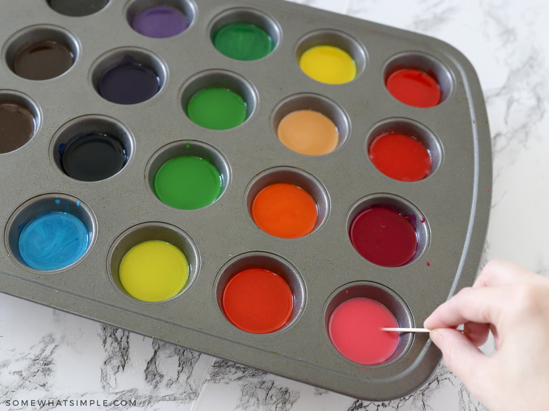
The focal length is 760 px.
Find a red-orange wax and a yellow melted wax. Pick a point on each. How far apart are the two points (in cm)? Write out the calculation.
Red-orange wax: at (257, 301), depth ≈ 38.4 cm
Yellow melted wax: at (153, 271), depth ≈ 38.7 cm
Gap in the image plane ≈ 5.5 cm
Depth gap = 38.7 - 38.4 = 0.3 cm
Straight-line distance = √(gap in the image plane² + depth gap²) = √(5.5² + 0.3²) = 5.5 cm
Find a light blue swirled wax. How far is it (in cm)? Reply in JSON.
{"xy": [52, 241], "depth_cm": 38.9}
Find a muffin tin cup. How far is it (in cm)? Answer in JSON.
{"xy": [147, 235], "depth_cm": 38.8}
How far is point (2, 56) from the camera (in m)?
0.419
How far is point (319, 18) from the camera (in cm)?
45.0
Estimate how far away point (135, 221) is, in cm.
37.9
